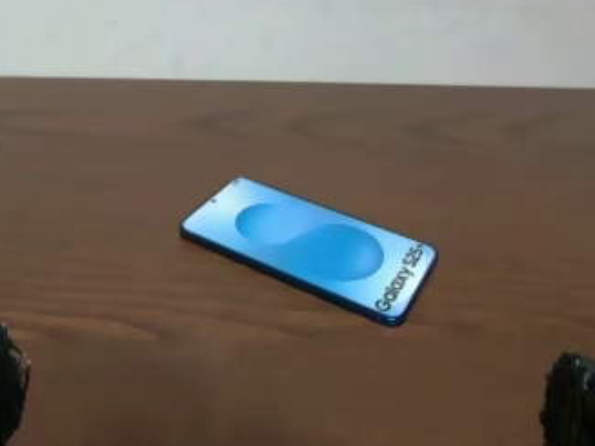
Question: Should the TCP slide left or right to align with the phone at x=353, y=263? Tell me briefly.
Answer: For the phone at x=353, y=263, it's right.

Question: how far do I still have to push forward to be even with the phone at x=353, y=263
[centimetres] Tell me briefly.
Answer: It's 23.8 cm.

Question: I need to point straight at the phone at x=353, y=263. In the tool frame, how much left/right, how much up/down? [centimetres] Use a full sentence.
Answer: It's 4.4 cm to the right and 14.1 cm down in the gripper's frame.

